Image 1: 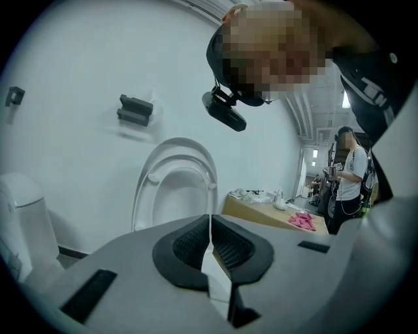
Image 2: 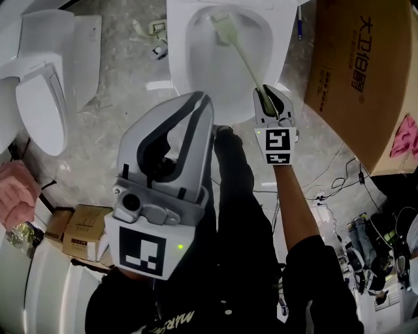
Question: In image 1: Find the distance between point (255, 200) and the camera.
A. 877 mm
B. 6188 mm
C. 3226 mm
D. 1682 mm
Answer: A

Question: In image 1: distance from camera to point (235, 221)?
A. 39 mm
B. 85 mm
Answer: B

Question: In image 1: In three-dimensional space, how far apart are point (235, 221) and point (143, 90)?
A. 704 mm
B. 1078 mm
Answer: A

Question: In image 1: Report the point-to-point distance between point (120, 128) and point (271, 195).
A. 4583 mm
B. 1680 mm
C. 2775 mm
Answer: B

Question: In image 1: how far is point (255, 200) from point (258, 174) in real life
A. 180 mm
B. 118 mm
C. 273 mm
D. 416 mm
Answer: D

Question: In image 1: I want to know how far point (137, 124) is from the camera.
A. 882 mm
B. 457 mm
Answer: B

